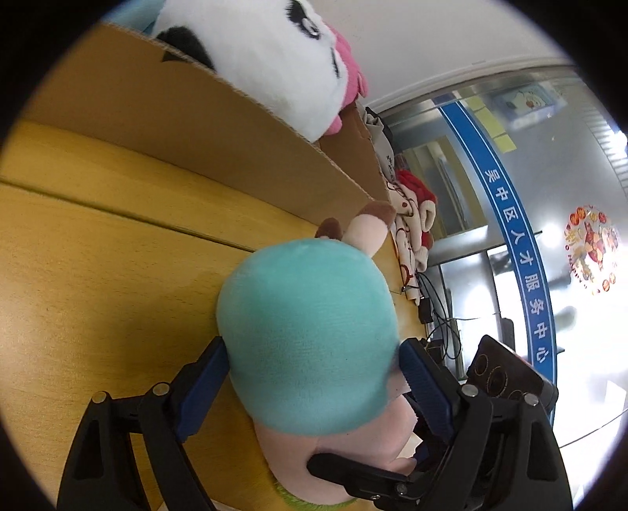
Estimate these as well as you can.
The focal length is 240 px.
Relative to the camera, the spot at pixel (494, 175) sits at a depth of 62.4 centimeters.
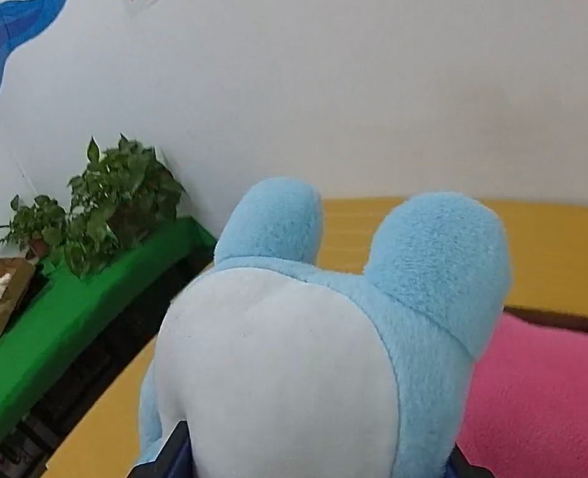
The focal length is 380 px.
Relative to the camera, the spot at pixel (17, 315) sits at a depth of 114.6 centimeters.
